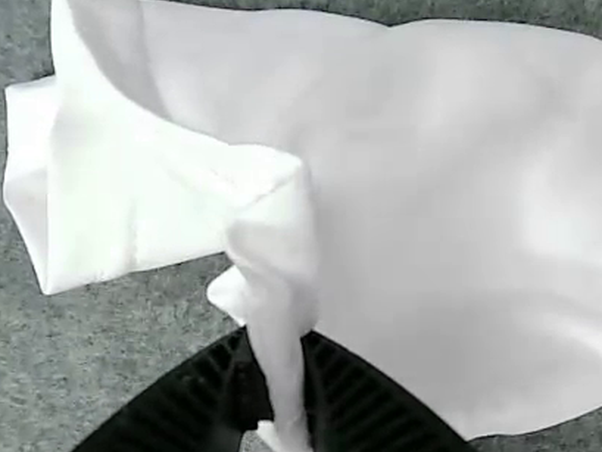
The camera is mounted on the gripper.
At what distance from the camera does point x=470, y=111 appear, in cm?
About 17.5 centimetres.
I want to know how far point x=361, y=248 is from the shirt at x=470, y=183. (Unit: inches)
The distance is about 1.4 inches.
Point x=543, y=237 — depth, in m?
Somewhere near 0.189 metres.
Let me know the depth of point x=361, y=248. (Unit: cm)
19.2 centimetres, roughly.
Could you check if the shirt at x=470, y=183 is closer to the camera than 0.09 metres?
no
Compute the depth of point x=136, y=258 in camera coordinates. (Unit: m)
Its depth is about 0.188 metres.
